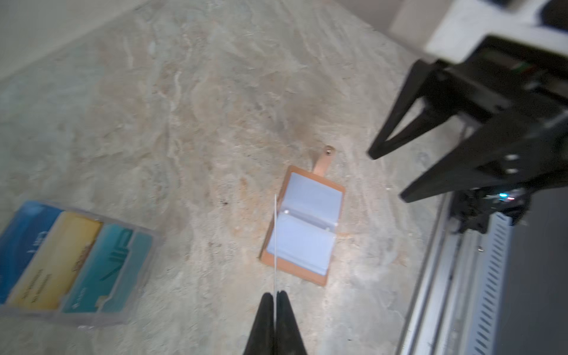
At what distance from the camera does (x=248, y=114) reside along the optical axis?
376 mm

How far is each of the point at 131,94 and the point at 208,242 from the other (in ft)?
0.928

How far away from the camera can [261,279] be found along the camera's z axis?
0.941 ft

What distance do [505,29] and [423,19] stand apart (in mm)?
34

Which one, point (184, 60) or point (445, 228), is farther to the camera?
point (184, 60)

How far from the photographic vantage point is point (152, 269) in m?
0.268

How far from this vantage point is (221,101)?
375 mm

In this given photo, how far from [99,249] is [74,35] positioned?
1.350 feet

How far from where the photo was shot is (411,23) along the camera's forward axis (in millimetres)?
96

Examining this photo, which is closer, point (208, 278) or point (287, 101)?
point (208, 278)

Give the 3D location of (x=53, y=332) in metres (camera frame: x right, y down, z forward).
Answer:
(-0.258, 0.156, 0.229)

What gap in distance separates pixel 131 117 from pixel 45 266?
230mm

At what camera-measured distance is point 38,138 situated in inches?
11.79

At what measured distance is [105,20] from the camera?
40.0 centimetres

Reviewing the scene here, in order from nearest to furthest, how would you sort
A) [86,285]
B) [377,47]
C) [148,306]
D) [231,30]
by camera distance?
[86,285] < [148,306] < [231,30] < [377,47]

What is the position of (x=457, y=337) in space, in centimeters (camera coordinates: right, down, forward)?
(28.5, 21.4, 30.5)

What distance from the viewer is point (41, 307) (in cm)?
19.6

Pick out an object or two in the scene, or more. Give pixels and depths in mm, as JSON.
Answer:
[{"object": "tray", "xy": [143, 255], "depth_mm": 261}]
